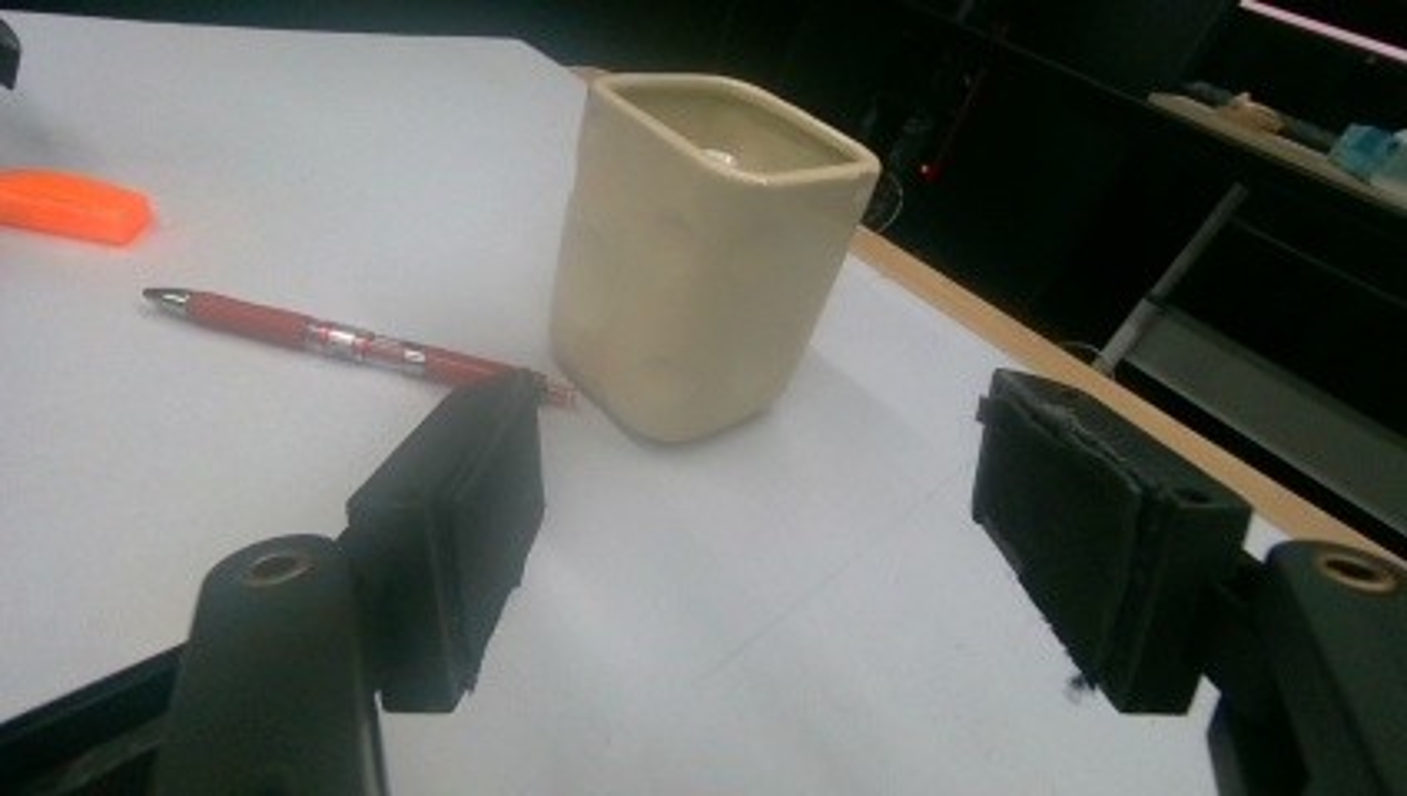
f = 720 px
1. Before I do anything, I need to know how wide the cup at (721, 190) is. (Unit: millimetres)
Roughly 93 mm.
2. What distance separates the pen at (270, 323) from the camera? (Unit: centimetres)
The depth is 24.8 cm.
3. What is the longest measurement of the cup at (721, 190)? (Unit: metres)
It comes to about 0.133 m.
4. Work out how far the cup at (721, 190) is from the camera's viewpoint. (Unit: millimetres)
199 mm from the camera.
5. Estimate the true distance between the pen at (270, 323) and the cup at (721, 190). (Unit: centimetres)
That's roughly 16.5 cm.
